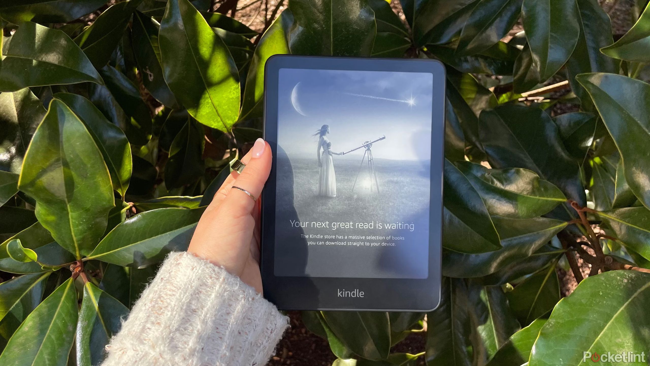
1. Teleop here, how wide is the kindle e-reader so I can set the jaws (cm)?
13.4
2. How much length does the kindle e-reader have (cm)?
19.2
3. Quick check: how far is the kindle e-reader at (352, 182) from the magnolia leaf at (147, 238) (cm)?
15.3
